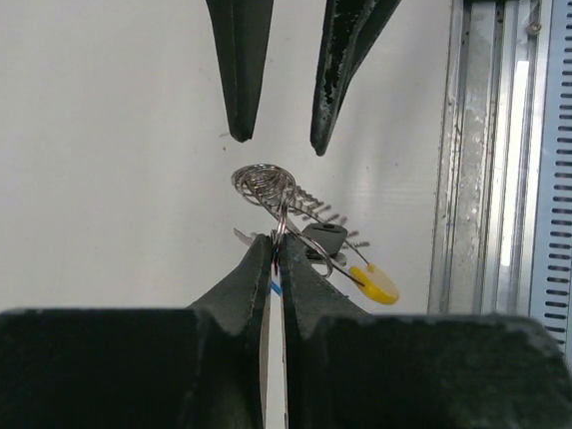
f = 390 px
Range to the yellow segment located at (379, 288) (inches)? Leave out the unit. 15.6
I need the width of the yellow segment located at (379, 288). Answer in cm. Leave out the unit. 2.9
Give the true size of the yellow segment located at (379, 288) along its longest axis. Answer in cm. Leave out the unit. 5.0
